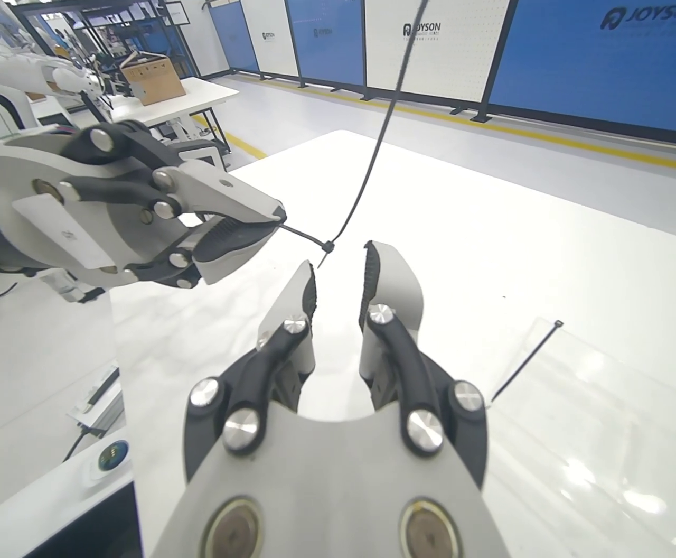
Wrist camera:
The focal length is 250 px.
Depth to the spot at x=158, y=411, please. (Unit: inches) Digits only. Answer: 8.6
How far away from the viewer does the table seen at x=476, y=221 sit, in inches? Digits only. Answer: 13.4
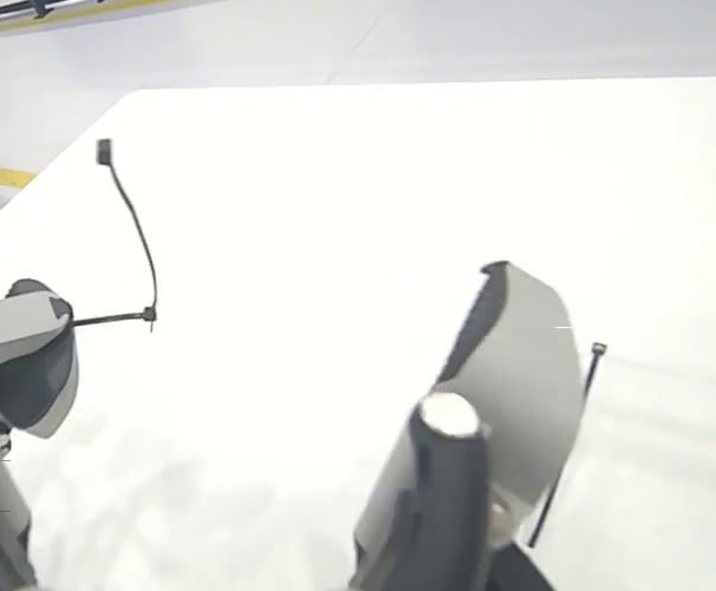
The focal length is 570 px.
Depth to the spot at x=86, y=428, please. (Unit: inches) Digits only. Answer: 13.0
How far away from the viewer does the spot at x=188, y=396 sit, in inches? Digits only. Answer: 13.1
